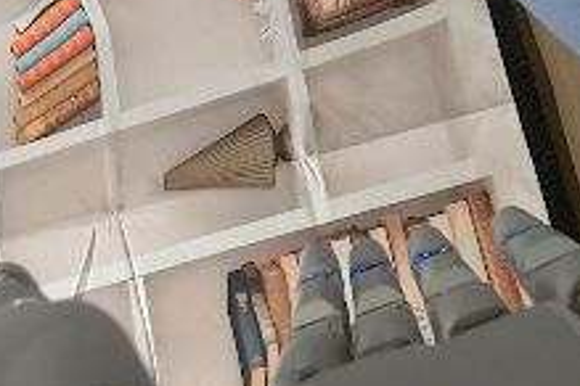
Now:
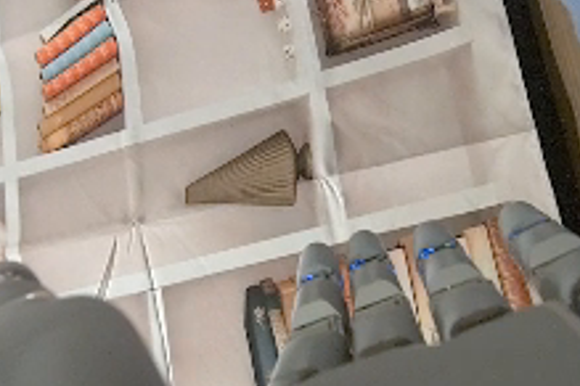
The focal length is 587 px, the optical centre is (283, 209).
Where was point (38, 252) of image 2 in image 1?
[17, 245]
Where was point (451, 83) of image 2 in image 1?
[428, 59]
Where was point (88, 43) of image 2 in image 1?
[63, 32]
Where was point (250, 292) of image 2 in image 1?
[232, 276]
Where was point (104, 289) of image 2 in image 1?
[85, 279]
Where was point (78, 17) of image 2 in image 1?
[52, 6]
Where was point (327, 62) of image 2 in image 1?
[303, 43]
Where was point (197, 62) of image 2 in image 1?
[174, 47]
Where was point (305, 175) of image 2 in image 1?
[285, 157]
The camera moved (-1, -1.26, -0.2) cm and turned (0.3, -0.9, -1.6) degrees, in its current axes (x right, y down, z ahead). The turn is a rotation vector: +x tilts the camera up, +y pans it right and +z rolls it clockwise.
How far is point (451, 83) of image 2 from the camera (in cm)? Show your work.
Match in image 1: (428, 59)
Lens distortion: small, but non-square pixels can throw off triangulation
Depth by eye: about 55.3 cm
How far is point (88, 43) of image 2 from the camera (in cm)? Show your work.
Match in image 1: (63, 32)
Lens distortion: small, but non-square pixels can throw off triangulation
Depth by eye: about 66.6 cm
